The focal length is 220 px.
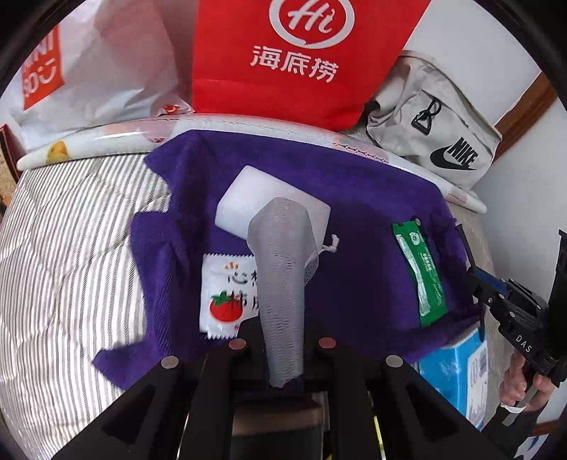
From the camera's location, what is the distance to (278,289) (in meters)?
0.081

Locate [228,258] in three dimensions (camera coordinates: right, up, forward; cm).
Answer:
(-3.9, -1.0, 16.2)

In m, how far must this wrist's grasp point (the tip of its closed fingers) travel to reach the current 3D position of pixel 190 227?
0.079

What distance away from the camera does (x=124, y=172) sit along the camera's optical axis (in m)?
0.173

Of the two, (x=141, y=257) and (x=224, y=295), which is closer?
(x=141, y=257)

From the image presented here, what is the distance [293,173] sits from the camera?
0.679 ft

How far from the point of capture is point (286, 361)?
7.2cm

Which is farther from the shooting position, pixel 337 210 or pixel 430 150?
pixel 430 150

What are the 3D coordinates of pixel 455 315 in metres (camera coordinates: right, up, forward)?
(0.218, -0.088, 0.194)

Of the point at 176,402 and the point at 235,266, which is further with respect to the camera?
the point at 235,266

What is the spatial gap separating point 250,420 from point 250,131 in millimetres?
221

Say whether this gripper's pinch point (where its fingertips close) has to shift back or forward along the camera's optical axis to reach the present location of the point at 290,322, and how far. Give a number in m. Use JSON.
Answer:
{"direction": "back", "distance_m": 0.054}

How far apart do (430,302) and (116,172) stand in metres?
0.371

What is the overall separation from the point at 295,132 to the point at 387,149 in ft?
0.561

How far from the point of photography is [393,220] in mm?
236

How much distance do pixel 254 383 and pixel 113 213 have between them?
0.188 metres

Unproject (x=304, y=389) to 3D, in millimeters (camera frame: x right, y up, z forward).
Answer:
(9, -50, 64)

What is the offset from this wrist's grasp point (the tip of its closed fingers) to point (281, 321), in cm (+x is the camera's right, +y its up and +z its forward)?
(0.1, 0.7, -5.4)

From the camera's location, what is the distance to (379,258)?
208mm

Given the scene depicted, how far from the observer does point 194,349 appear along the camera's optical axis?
119 mm

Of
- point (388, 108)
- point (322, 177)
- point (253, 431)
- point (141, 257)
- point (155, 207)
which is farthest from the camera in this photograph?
point (388, 108)

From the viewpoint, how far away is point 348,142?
8.77 inches

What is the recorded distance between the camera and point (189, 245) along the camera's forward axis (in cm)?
13.8

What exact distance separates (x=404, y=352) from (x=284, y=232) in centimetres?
16.4

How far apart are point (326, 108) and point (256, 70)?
0.102 metres

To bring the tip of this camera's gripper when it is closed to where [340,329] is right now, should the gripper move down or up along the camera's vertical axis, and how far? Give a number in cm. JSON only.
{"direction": "down", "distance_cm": 3.6}

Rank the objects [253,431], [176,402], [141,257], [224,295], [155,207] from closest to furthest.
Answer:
[176,402], [253,431], [141,257], [224,295], [155,207]
